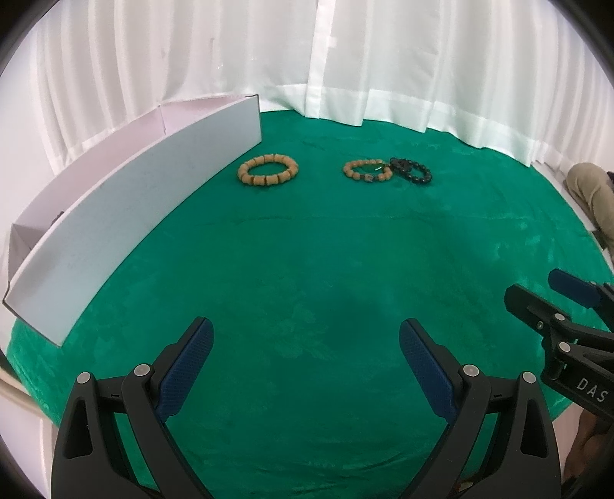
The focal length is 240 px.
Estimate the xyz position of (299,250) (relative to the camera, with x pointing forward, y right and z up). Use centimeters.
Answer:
(23.7, -0.6, 0.4)

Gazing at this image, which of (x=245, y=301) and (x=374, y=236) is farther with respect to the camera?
(x=374, y=236)

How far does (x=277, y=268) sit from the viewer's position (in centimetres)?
22.3

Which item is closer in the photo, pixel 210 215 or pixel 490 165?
pixel 210 215

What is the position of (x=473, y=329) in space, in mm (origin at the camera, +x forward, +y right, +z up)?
(168, 153, -69)

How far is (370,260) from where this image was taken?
227 mm

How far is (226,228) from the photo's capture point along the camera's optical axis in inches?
10.26

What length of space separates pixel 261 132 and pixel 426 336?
45.3 centimetres

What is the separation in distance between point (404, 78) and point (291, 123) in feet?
1.022

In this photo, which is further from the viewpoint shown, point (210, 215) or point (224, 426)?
point (210, 215)

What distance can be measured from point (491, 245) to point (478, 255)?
0.037 metres

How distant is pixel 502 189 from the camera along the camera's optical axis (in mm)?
335

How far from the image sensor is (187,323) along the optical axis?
7.17 inches

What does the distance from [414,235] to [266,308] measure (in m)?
0.180

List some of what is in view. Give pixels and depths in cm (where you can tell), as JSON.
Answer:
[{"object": "green velvet cloth", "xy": [307, 269], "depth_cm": 22.1}, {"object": "chunky tan bracelet", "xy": [268, 169]}, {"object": "black bead bracelet", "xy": [411, 170]}, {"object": "long white box", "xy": [134, 215], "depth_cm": 23.1}, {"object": "slimmer tan bracelet", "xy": [367, 171]}]

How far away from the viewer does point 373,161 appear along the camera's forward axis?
0.352m

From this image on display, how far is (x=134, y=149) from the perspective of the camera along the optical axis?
420 millimetres

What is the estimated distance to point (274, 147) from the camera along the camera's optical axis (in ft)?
1.341
